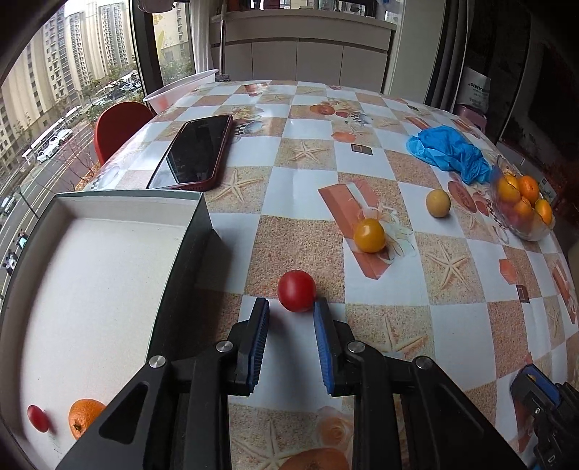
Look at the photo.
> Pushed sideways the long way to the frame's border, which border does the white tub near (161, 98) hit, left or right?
right
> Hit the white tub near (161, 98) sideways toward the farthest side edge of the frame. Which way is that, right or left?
right
